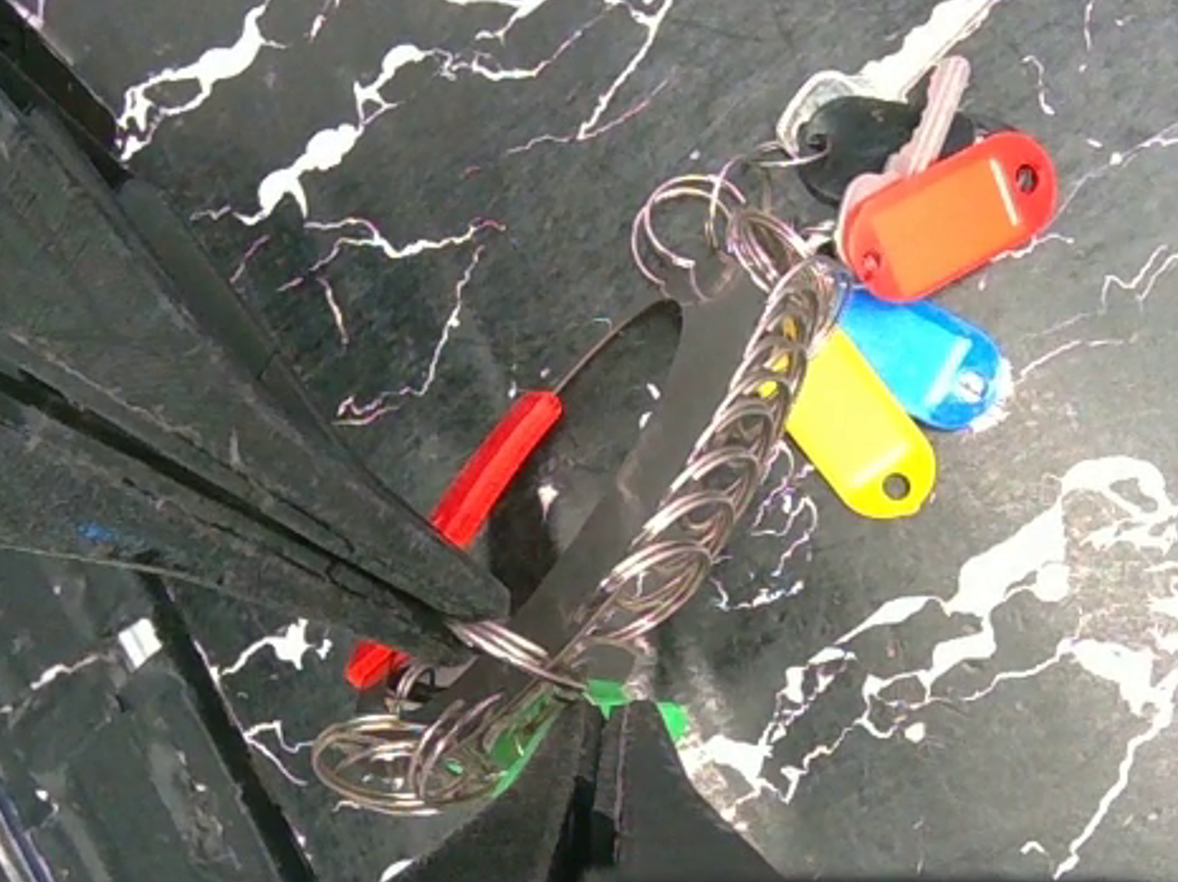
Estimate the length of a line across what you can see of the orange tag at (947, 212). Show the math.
Actual size ≈ 2.2 cm
Edges: (926, 169), (975, 266)
Apparent size = √((975 - 926)² + (266 - 169)²) = 109 px
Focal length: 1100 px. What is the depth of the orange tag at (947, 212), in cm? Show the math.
Depth = focal length · actual size / apparent size = 1100 · 2.2 / 109 = 22.2 cm
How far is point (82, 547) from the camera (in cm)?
10.6
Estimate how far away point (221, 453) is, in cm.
11.0
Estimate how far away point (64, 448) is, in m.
0.103
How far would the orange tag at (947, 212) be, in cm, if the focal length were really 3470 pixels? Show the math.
Depth = focal length · actual size / apparent size = 3470 · 2.2 / 109 = 70.0 cm
